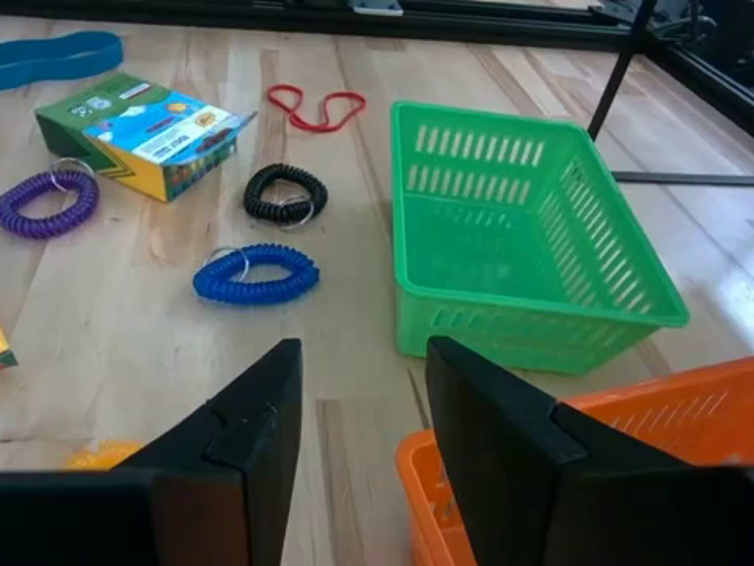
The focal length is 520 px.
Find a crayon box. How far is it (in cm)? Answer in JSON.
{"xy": [145, 132], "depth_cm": 29.9}
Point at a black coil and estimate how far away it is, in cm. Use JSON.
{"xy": [285, 195], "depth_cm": 31.3}
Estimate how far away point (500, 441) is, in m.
0.073
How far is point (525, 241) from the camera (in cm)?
30.4
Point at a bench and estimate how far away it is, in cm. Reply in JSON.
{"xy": [143, 337], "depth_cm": 23.1}
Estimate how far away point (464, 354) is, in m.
0.095
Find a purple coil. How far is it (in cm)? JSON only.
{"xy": [44, 202], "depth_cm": 28.7}
